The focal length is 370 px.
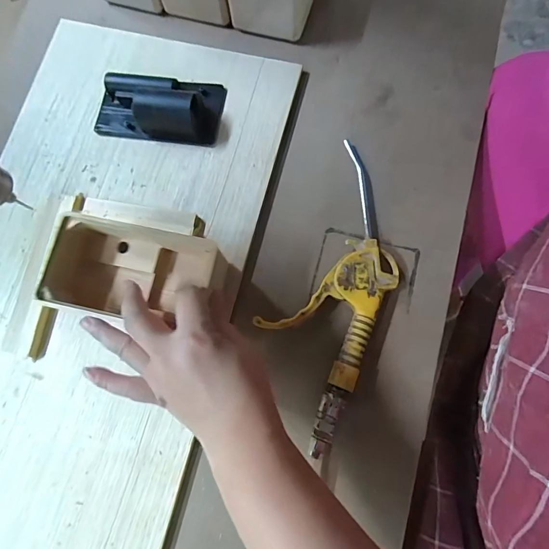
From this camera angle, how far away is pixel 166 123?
0.338 m

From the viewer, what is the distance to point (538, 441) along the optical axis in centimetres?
15.9

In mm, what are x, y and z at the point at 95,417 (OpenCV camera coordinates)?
(-149, 119, 306)

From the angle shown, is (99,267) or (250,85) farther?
(250,85)

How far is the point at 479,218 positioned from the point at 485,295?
80 mm

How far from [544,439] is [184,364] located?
185 millimetres

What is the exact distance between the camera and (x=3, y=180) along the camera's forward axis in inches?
9.36

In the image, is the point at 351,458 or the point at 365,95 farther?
the point at 365,95

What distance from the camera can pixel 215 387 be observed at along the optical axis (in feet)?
0.723

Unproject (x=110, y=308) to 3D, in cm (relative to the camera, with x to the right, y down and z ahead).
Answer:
(-13.4, 2.8, 30.1)

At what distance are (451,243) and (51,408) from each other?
371 mm

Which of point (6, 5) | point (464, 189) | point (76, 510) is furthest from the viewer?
point (6, 5)

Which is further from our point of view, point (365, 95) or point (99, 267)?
point (365, 95)

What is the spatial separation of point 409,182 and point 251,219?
0.147m

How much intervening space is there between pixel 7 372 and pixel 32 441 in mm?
63

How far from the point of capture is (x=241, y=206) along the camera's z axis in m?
0.333

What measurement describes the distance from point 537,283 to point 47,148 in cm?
41.5

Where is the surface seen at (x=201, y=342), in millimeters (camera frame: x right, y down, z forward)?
(-45, 42, 228)

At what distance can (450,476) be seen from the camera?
1.067 ft

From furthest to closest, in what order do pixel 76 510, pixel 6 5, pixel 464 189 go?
1. pixel 6 5
2. pixel 464 189
3. pixel 76 510

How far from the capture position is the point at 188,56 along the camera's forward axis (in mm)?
371

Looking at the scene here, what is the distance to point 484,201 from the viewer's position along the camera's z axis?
372mm

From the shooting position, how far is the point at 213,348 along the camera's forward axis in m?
0.228
